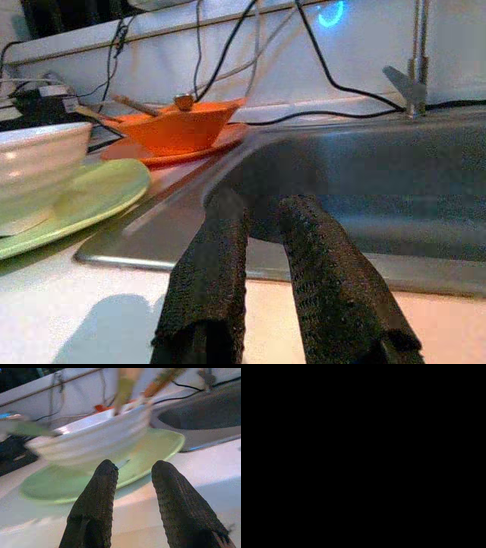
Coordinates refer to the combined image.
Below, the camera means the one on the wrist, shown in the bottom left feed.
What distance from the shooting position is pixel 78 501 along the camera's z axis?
0.224ft

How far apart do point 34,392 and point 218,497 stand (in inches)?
26.96

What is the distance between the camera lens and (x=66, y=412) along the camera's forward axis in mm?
618

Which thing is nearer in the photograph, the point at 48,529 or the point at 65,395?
the point at 48,529

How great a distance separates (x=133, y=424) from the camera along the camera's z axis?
14.9 cm

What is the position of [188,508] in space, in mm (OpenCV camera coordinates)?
(26, 20, 60)

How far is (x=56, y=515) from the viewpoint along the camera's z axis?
155 millimetres

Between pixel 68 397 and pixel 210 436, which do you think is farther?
pixel 68 397

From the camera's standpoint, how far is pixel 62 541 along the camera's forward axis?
5.7 cm

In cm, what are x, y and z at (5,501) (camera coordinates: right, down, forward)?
(-18.3, 6.7, 23.6)

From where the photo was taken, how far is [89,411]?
61.3cm

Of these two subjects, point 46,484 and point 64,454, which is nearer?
point 64,454

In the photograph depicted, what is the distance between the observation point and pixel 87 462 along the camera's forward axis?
152 millimetres

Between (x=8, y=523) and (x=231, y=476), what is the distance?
0.238m

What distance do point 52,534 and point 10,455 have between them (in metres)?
0.340

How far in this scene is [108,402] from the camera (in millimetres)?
592

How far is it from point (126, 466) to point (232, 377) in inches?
25.74
